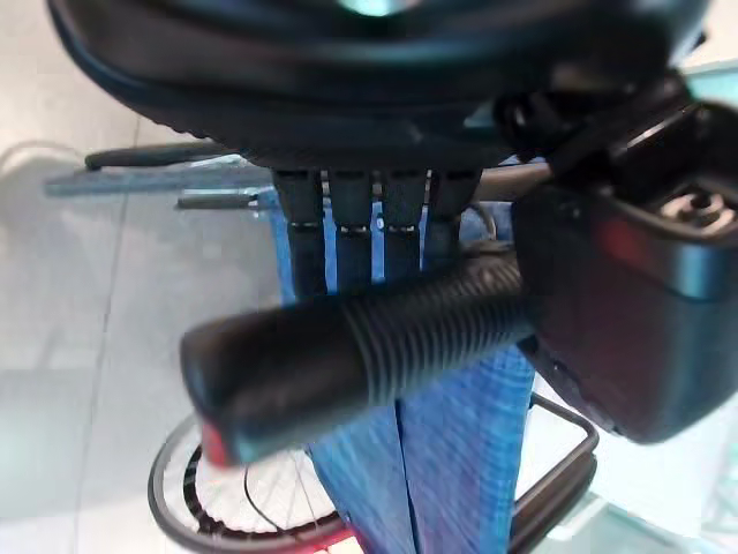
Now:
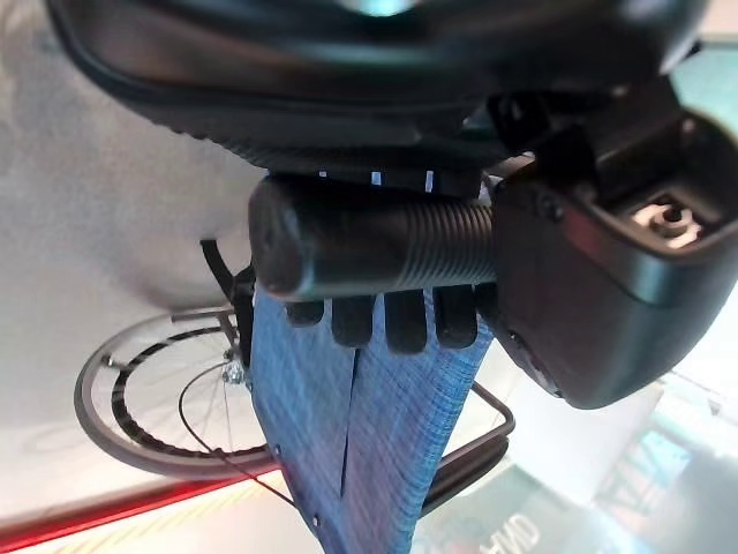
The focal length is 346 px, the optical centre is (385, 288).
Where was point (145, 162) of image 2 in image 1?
[261, 250]
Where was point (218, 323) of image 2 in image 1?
hidden
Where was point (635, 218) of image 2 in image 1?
moved
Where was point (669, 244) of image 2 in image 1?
moved
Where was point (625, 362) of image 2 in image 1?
on the gripper
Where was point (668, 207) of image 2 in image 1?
moved
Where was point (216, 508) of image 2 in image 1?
out of view
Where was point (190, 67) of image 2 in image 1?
on the gripper
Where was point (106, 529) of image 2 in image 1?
out of view
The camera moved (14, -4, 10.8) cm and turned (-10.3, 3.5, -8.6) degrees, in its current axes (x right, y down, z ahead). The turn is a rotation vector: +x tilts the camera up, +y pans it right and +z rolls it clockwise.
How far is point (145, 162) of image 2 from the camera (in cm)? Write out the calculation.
Same point in image 1: (261, 250)
Lens distortion: small
With the camera's turn undone = (261, 250) rotated by (10.3, -3.5, 8.6) degrees = (243, 162)
Disparity in x = 243 − 145 = 98 px
Pixels from centre = 243 − 385 = -142 px
Depth = (focal length × move right − pixels from centre × move ahead) / disparity = (346 × 14 − (-142) × 10.8) / 98 = (4844 − (-1533.6)) / 98 = 6377.6 / 98 = 65.1 cm
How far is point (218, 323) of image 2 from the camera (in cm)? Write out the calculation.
Same point in image 1: hidden, so can't triangulate
Estimated depth ≈ 87.5 cm
